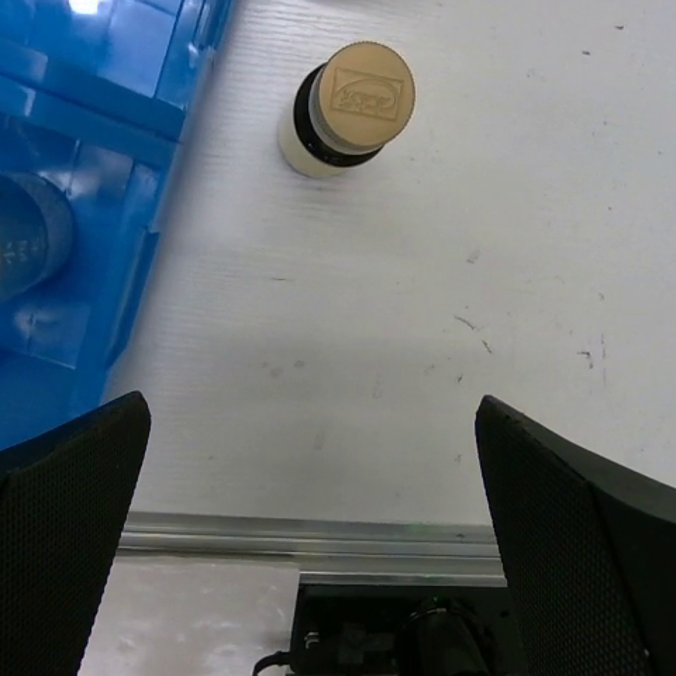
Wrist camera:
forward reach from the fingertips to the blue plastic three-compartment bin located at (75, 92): 0.11 m
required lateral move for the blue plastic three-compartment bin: left
